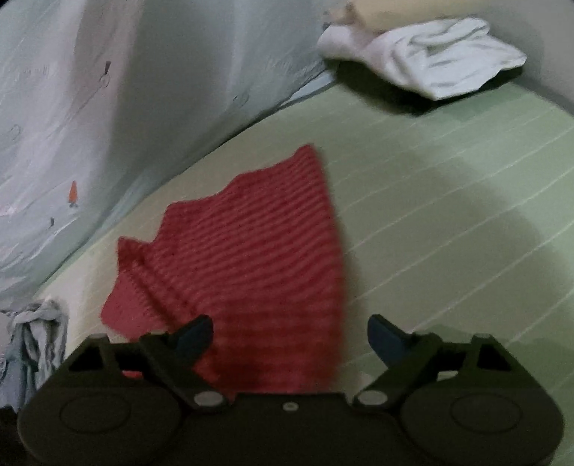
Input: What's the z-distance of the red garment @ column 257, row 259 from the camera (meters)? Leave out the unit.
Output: 0.286
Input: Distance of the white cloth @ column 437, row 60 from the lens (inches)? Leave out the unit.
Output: 10.1
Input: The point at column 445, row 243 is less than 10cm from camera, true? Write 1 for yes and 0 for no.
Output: 0
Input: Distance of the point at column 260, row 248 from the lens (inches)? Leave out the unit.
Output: 11.6
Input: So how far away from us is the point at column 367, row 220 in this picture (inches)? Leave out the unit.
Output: 10.0
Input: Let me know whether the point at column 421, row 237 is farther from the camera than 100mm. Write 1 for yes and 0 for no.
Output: 1
